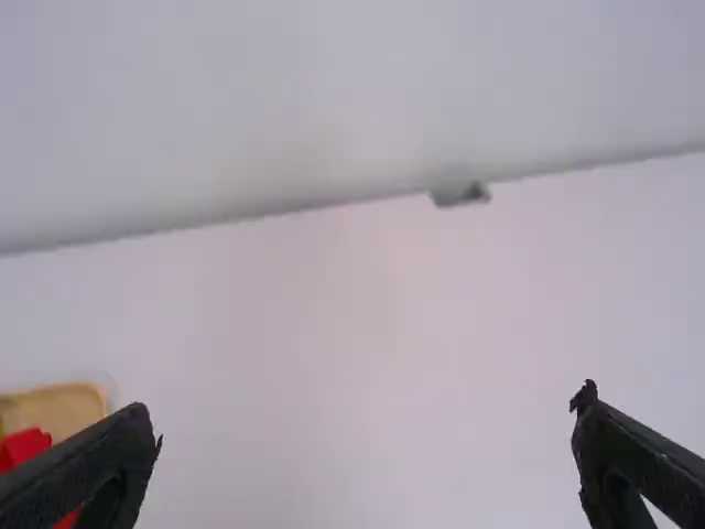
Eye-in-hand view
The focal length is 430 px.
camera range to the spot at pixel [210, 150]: 42 cm
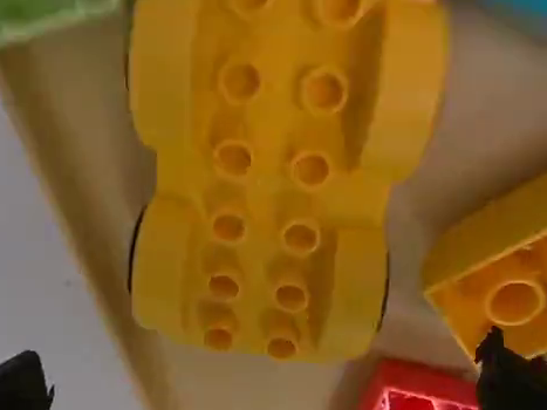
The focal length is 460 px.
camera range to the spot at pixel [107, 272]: 14 cm
